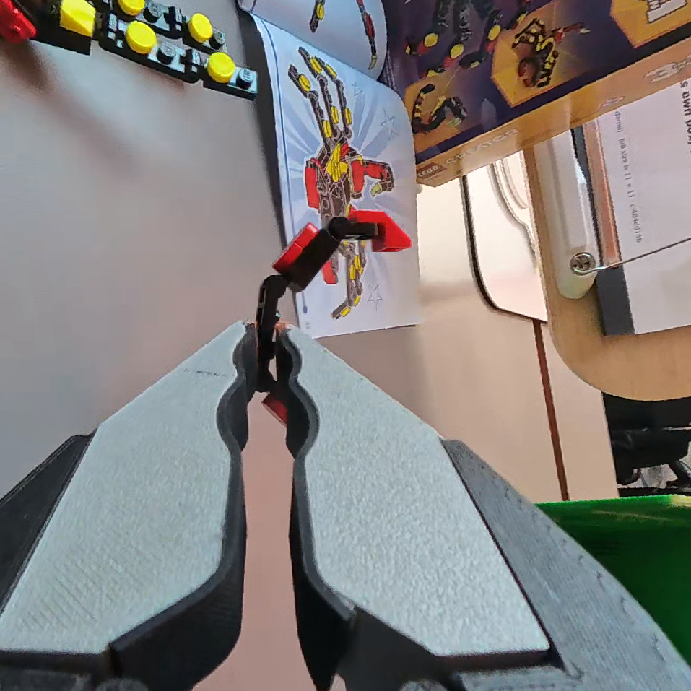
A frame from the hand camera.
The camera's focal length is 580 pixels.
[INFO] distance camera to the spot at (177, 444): 0.090 metres
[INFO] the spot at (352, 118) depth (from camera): 0.272 metres
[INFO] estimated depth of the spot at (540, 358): 0.474 metres
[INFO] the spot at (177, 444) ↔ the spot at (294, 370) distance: 0.031 metres
